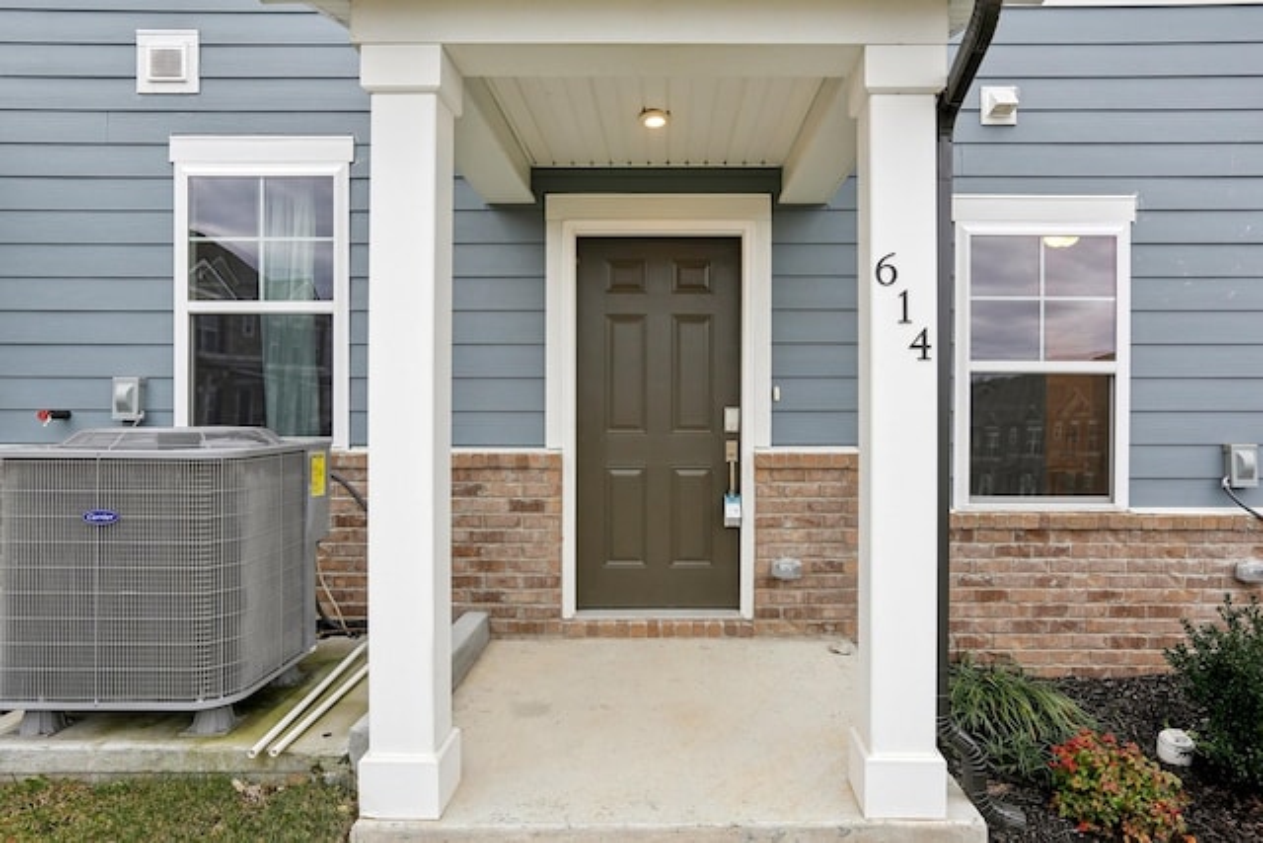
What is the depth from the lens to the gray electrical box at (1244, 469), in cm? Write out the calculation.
Edge pixels: (1241, 443), (1241, 489)
Actual span across the line of sight ≈ 23.2 cm
Apparent span = 489 − 443 = 46 px
Focal length ≈ 720 px
Depth = focal length × actual span ÷ apparent span = 720 × 23.2 ÷ 46 = 363.1 cm
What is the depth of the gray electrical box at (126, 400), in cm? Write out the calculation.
Edge pixels: (128, 376), (128, 425)
Actual span across the line of sight ≈ 24.9 cm
Apparent span = 425 − 376 = 49 px
Depth = focal length × actual span ÷ apparent span = 720 × 24.9 ÷ 49 = 365.9 cm
